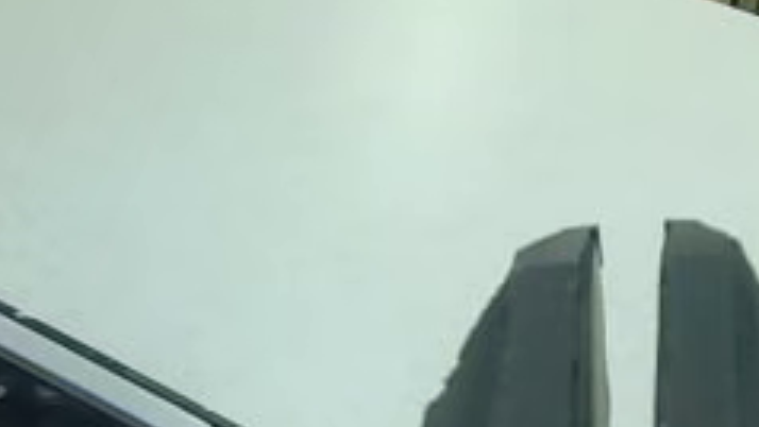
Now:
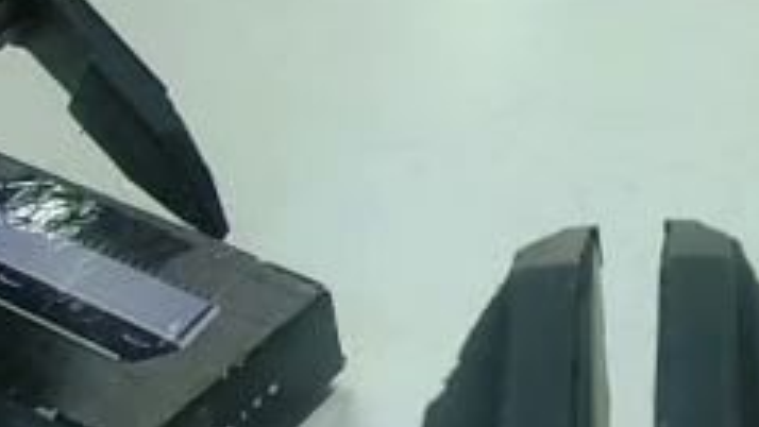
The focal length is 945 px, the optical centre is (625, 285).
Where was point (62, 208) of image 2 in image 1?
moved
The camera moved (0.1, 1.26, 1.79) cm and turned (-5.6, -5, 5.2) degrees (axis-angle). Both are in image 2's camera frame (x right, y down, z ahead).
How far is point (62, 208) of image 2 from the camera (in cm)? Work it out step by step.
Same point in image 1: it moved, so can't triangulate
Depth ≈ 22.1 cm
